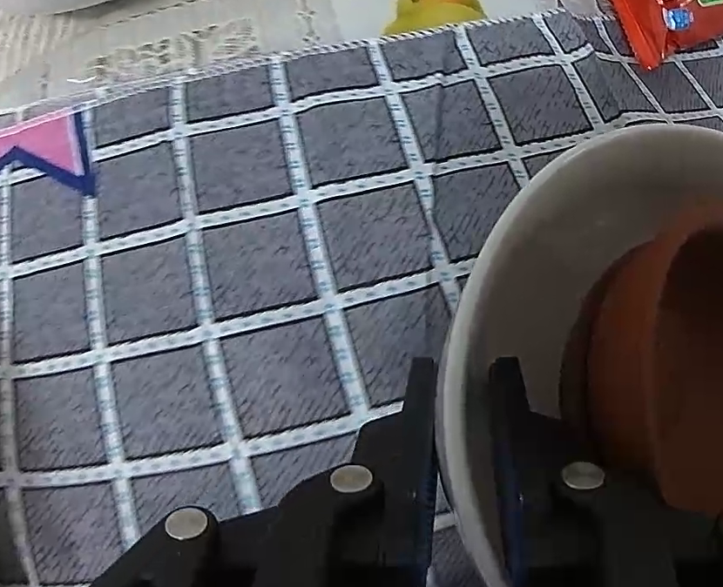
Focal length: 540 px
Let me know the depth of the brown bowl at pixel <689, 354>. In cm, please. I'd say 11.4 cm.
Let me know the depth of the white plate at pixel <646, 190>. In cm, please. I'd say 10.6 cm.
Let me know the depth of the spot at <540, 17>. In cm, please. I'd say 21.5 cm.
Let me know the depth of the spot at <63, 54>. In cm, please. I'd say 20.5 cm.
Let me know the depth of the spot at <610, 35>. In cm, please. I'd say 21.8 cm.
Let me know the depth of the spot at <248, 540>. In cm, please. I'd say 7.4 cm.
